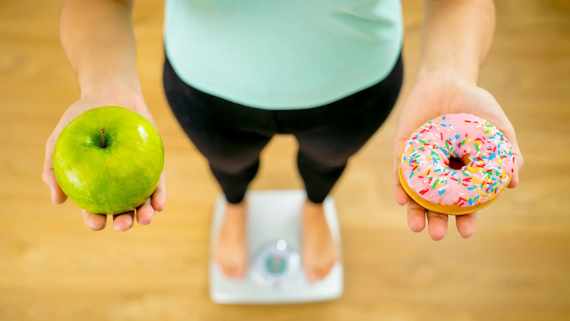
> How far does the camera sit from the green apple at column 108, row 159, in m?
About 0.46 m
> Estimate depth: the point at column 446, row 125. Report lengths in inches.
About 20 in
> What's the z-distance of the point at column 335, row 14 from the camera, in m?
About 0.45 m
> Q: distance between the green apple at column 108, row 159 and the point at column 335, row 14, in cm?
About 19 cm
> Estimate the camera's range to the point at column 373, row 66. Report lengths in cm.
About 49 cm
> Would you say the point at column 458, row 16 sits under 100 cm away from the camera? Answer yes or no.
Yes
